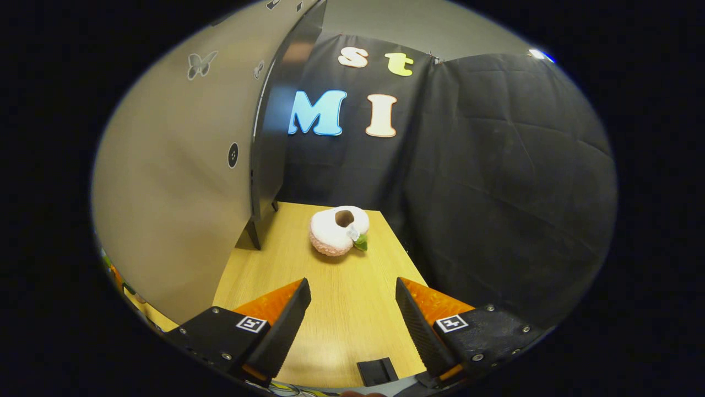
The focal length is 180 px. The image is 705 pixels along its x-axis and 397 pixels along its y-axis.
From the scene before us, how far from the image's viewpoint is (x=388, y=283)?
1.255 feet

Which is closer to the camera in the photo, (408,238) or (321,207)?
(321,207)

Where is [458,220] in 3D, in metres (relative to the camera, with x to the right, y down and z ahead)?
(0.471, 0.090, 0.686)

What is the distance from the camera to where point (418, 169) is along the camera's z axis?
2.807 feet

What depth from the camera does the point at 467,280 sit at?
0.60 meters

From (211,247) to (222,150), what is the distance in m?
0.15

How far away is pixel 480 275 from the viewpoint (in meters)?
0.55

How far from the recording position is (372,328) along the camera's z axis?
0.25 metres

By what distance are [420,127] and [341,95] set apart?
460 mm

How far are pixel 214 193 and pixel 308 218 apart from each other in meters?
0.46

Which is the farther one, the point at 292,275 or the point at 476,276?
the point at 476,276

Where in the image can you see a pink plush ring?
(337, 230)

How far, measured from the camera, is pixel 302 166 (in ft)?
2.60

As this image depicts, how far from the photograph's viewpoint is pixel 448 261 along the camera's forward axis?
70.8cm

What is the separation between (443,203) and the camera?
758 mm

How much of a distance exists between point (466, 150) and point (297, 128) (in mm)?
800

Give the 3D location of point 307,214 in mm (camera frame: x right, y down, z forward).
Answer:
(-177, 52, 652)

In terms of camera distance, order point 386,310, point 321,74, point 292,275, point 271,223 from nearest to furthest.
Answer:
point 386,310, point 292,275, point 271,223, point 321,74
